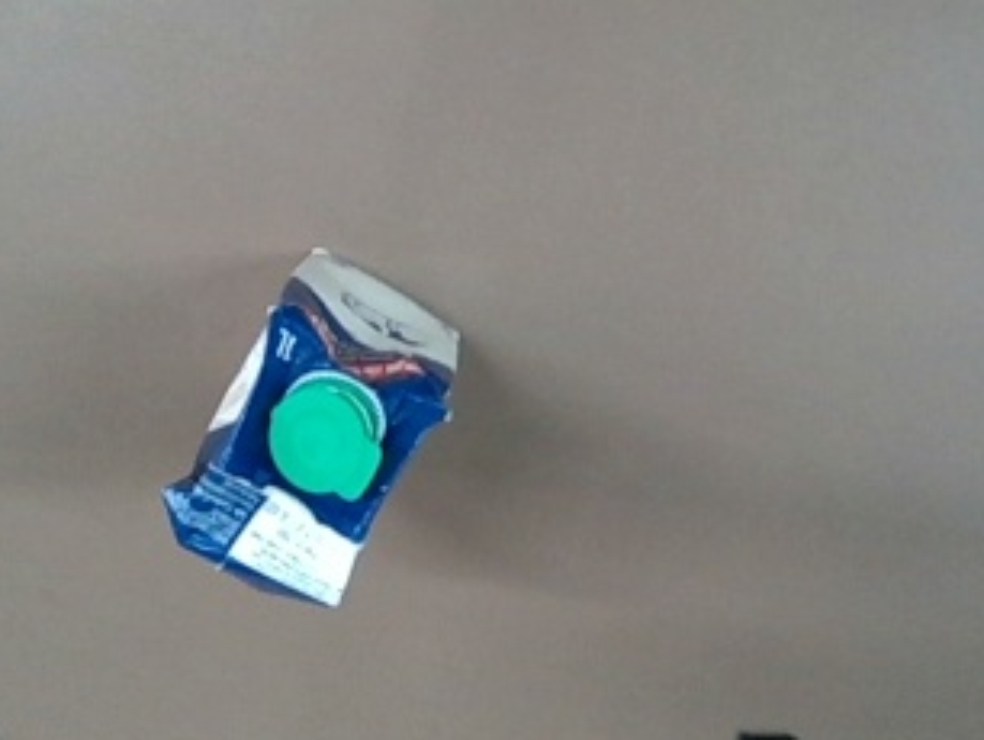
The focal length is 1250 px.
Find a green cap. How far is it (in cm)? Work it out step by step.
Pixel: (329, 426)
Opposite edges: (319, 494), (332, 373)
Size in the image = sqrt((332 - 319)^2 + (494 - 373)^2) = 122 px
True size ≈ 3.5 cm
Depth = focal length * true size / size in the image = 1250 * 3.5 / 122 = 35.9 cm
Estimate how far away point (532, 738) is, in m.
0.578
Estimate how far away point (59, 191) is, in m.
0.549
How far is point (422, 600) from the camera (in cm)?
57.0
